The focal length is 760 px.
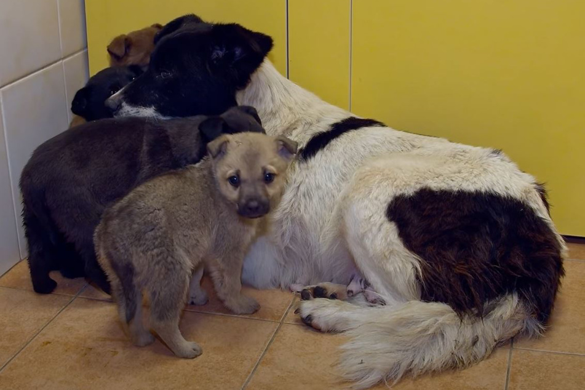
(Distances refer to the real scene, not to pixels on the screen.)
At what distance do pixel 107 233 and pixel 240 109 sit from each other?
0.70m

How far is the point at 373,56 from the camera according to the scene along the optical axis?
3.21 m

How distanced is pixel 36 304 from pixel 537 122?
84.7 inches

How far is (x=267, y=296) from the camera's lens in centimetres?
301

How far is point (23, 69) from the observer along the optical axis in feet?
10.3

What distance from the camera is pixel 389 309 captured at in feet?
8.42

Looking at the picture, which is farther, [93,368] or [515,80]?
[515,80]

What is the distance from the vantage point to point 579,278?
3109 mm

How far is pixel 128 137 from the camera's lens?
276cm

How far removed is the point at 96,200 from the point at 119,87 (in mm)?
637

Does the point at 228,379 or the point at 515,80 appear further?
the point at 515,80

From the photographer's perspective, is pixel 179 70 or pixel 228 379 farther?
pixel 179 70

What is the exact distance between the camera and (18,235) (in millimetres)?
3236

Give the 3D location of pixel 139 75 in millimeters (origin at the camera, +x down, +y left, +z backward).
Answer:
(-481, 619, -3076)

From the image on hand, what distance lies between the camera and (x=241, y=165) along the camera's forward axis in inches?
99.2

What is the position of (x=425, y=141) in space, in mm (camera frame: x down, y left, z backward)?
(-206, -511, -2914)

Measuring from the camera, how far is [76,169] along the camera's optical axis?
2.70m

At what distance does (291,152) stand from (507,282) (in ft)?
2.78

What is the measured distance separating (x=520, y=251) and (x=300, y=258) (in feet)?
2.83

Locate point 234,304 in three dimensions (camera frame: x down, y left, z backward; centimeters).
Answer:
(40, 21, -280)

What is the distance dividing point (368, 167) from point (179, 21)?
38.9 inches
